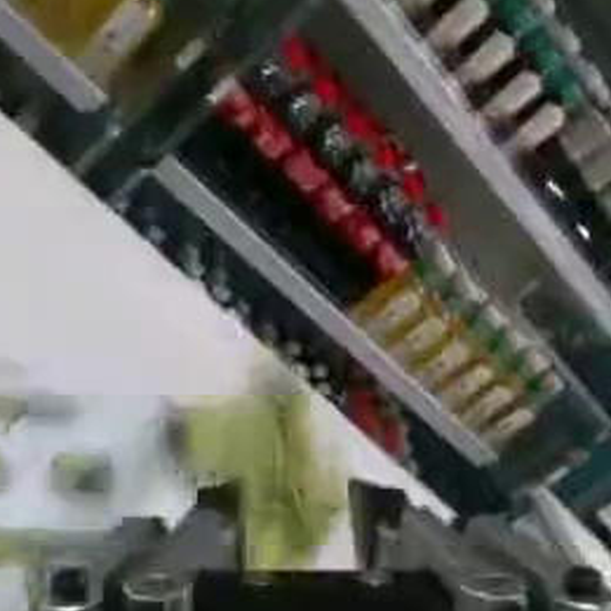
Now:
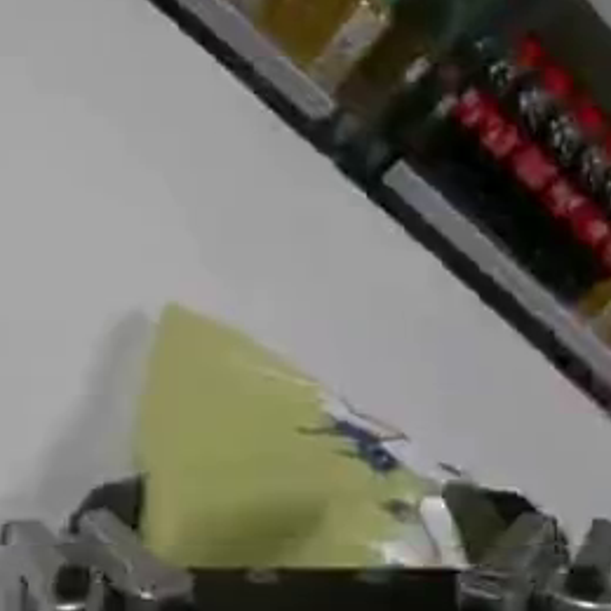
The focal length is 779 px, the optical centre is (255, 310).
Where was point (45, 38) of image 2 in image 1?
out of view
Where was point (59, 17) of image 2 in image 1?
out of view
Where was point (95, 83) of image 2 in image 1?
out of view
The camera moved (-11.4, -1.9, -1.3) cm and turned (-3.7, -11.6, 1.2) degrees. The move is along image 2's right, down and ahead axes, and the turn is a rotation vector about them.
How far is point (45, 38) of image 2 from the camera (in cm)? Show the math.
In image 1: out of view, so can't triangulate
Depth by eye ≈ 34.8 cm
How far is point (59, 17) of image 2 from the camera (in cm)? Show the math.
In image 1: out of view, so can't triangulate
Depth by eye ≈ 37.3 cm
